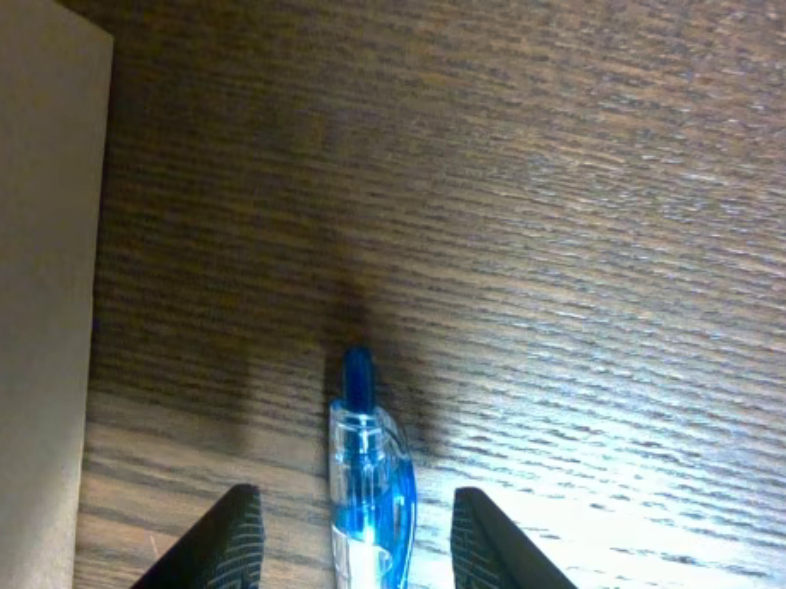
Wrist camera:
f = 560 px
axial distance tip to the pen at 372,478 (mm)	9
